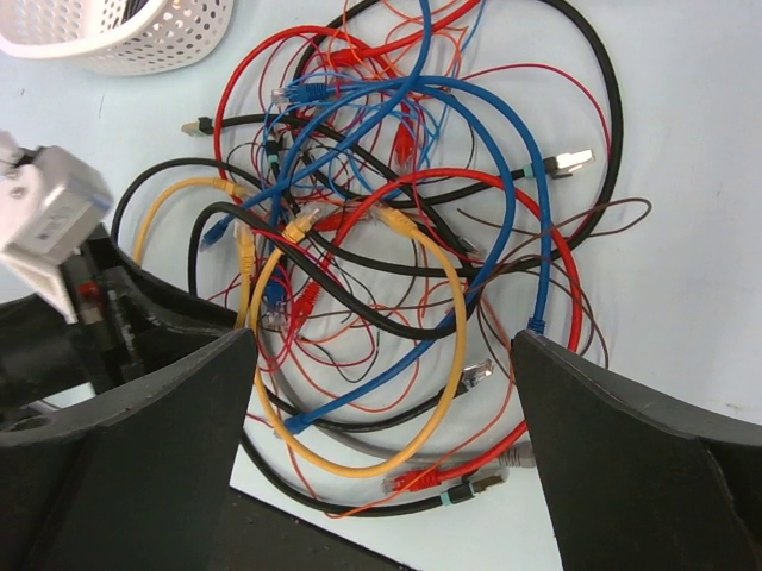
Input: If we only count the gripper's forward direction, how far is the white perforated plastic basket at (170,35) from the fingertips?
Output: 12.8 in.
Input: Is the white perforated plastic basket leftwards compared to the claw? Return a boolean.
Output: True
